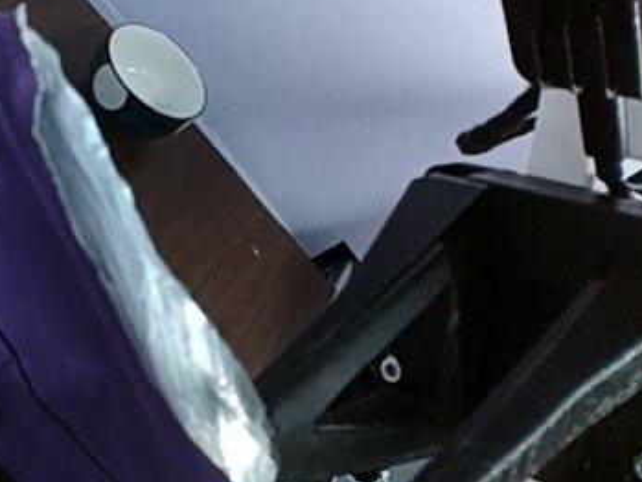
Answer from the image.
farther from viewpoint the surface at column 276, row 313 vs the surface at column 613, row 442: the surface at column 276, row 313
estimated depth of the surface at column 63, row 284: 0.104 meters
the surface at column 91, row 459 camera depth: 0.113 meters
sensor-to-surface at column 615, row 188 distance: 0.135 meters
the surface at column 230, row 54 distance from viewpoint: 0.667 meters
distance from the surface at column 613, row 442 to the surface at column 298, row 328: 0.532 meters
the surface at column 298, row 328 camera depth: 0.629 meters
